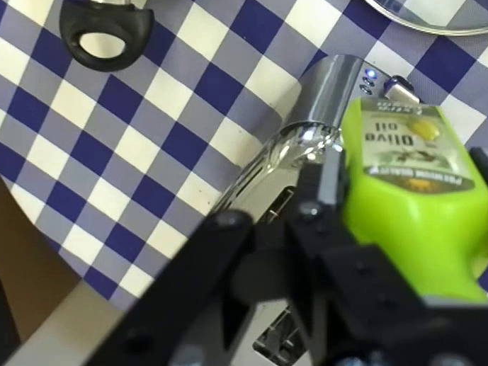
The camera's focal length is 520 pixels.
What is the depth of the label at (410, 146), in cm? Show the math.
True span ~ 3.1 cm
Edges: (362, 146), (457, 146)
Apparent span = 457 - 362 = 95 px
Depth = focal length * true span / apparent span = 520 * 3.1 / 95 = 17.0 cm
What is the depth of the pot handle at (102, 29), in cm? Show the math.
True span ~ 7.0 cm
Edges: (68, 49), (139, 8)
Apparent span = sqrt((139 - 68)**2 + (49 - 8)**2) = 82 px
Depth = focal length * true span / apparent span = 520 * 7.0 / 82 = 44.4 cm
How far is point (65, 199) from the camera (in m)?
0.63
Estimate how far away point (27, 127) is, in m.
0.61
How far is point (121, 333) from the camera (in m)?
0.09
